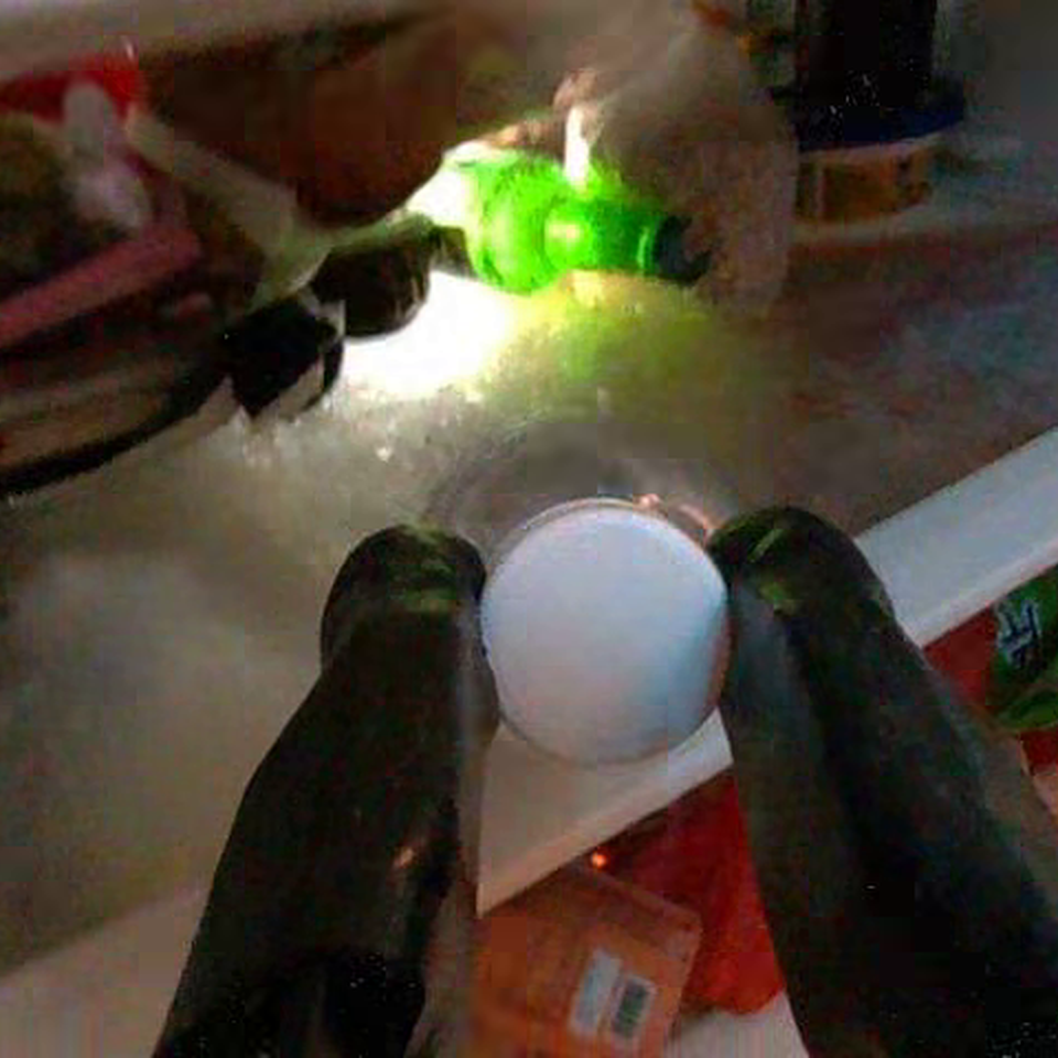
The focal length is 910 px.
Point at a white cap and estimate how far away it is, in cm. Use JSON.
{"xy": [605, 627], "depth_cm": 9.2}
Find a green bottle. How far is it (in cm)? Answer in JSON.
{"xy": [560, 221], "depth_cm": 40.9}
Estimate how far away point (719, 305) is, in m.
0.39
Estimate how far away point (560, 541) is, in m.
0.09
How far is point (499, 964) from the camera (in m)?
0.31
